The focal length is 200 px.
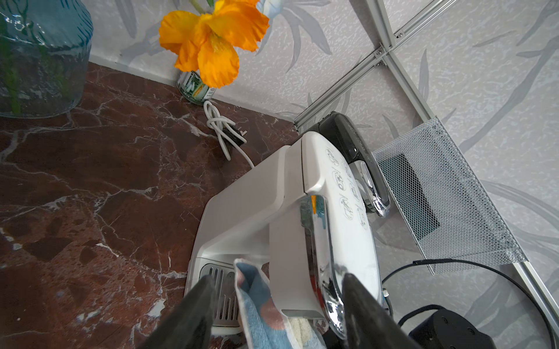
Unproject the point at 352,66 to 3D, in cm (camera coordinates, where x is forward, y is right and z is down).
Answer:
(68.2, 25.8, -35.0)

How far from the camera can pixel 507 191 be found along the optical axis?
0.500 m

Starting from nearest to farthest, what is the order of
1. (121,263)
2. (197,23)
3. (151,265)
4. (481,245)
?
(197,23) < (121,263) < (151,265) < (481,245)

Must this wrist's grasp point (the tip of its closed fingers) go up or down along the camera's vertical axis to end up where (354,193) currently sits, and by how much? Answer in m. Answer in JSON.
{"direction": "up", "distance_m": 0.028}

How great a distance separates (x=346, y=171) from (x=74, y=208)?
333mm

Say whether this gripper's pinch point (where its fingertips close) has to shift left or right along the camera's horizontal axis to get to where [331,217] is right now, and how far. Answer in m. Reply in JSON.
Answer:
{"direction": "right", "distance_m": 0.048}

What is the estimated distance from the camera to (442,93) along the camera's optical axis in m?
0.573

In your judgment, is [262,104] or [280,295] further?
[262,104]

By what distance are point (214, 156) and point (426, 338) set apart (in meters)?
0.421

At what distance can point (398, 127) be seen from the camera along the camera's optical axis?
0.643 metres

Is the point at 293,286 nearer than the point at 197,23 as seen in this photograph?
No

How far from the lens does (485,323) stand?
531mm

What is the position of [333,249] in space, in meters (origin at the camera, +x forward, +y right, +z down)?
(0.160, 0.046, 0.058)

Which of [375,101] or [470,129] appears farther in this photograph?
[375,101]

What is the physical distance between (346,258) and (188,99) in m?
0.428

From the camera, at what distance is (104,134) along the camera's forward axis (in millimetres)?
288

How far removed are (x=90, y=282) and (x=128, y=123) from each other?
21.9 cm

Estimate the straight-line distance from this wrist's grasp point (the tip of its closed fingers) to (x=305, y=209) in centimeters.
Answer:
9.7

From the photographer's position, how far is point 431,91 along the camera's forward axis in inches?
23.15

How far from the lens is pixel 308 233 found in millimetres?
176

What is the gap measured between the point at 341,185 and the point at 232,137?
11.49 inches

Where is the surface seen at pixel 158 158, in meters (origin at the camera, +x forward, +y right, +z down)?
(0.331, -0.202, -0.024)

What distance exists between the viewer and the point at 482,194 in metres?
0.501

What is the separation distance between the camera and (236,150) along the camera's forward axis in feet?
1.568

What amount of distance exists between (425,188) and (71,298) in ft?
2.477

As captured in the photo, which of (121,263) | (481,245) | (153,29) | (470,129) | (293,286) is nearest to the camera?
(293,286)

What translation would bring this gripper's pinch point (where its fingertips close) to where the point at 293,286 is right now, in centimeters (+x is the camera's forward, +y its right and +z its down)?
(7.7, 1.3, 4.3)
